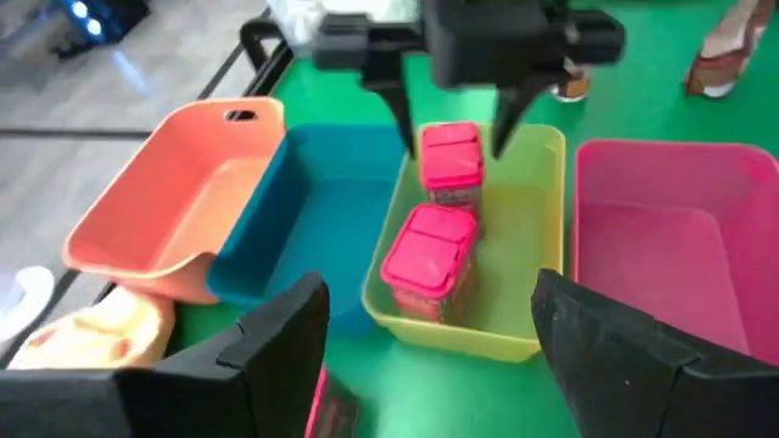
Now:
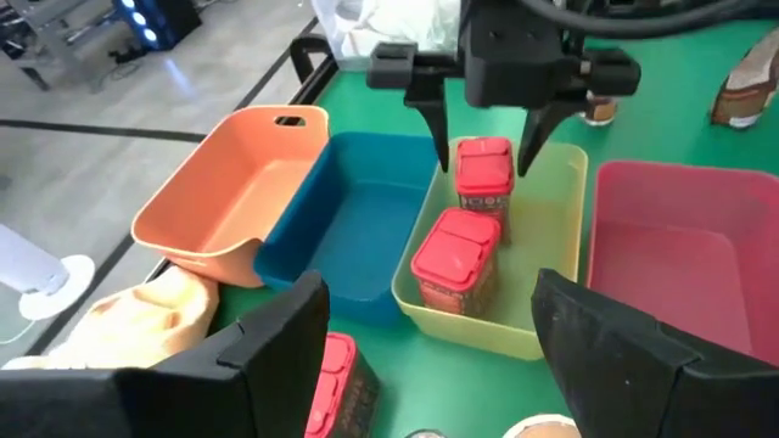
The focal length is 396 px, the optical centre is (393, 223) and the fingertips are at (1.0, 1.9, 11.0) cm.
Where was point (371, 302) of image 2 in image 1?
[342, 315]
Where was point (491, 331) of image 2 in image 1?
[473, 338]
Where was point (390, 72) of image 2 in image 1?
[341, 50]
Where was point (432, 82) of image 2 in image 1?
[392, 59]
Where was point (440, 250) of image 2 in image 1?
[412, 252]
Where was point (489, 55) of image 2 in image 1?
[459, 24]
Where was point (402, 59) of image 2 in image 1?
[355, 34]
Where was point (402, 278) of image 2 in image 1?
[373, 286]
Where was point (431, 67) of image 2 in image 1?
[388, 41]
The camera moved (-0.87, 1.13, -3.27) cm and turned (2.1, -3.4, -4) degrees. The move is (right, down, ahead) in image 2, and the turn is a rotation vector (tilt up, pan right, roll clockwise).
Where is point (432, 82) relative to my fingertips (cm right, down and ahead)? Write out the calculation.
Same point in image 1: (392, 59)
Lens distortion: small
Without the rotation = (392, 59) rotated by (-2.1, 3.4, 4) degrees = (426, 77)
Shift in x = 426 - 432 = -6 px, too small to triangulate
Depth by eye: about 27.4 cm
Right of the camera = (x - centre x) * depth / focal length = (432 - 393) * 27.4 / 396 = 2.7 cm
Down from the camera = (y - centre y) * depth / focal length = (82 - 223) * 27.4 / 396 = -9.8 cm
Offset = (right, down, depth) - fingertips = (2.7, -9.8, 27.4) - (1.0, 1.9, 11.0) = (1.7, -11.7, 16.4) cm
Between the fingers? no
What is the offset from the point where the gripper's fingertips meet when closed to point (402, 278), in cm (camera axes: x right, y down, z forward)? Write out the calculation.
Same point in image 1: (373, 286)
Lens distortion: small
Without the rotation = (373, 286) rotated by (-2.1, 3.4, 4) degrees = (392, 300)
Shift in y = 300 - 278 = 22 px
Pixels from centre = 300 - 223 = 77 px
Depth = (focal length * move down - pixels from centre * move ahead) / shift = (396 * 1.13 - 77 * (-3.27)) / 22 = (447.48 - (-251.79)) / 22 = 699.27 / 22 = 31.8 cm
Right of the camera = (x - centre x) * depth / focal length = (402 - 393) * 31.8 / 396 = 0.7 cm
Down from the camera = (y - centre y) * depth / focal length = (278 - 223) * 31.8 / 396 = 4.4 cm
Offset = (right, down, depth) - fingertips = (0.7, 4.4, 31.8) - (1.0, 1.9, 11.0) = (-0.3, 2.5, 20.8) cm
Between the fingers? no
